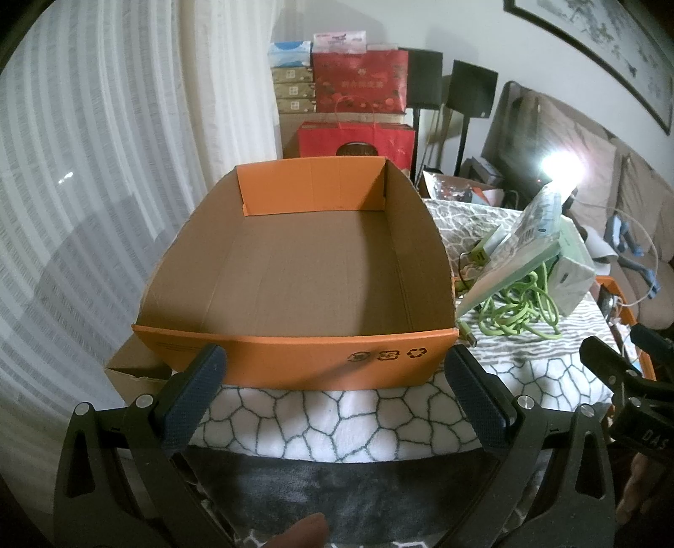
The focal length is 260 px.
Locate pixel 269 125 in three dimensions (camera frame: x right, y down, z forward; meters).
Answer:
(-0.159, -0.364, 0.549)

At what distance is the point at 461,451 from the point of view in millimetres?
176

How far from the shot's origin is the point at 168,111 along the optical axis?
29.0 cm

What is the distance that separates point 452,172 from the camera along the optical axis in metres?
1.183

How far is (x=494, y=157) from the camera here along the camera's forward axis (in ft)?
3.501

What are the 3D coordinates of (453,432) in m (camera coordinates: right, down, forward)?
(0.109, 0.145, 0.188)

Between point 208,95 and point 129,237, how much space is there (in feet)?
0.938

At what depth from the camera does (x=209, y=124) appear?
13.90 inches

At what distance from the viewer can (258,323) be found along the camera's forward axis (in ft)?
0.880

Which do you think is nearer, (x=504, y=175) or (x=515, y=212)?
(x=515, y=212)

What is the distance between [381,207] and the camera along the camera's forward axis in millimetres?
413

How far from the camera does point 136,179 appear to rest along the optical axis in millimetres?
319

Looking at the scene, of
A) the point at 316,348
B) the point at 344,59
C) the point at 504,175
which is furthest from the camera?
the point at 504,175

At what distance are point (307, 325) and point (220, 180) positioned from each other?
24.2cm

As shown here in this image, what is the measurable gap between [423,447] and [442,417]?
35mm

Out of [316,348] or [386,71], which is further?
[386,71]

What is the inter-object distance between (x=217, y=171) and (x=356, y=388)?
431mm
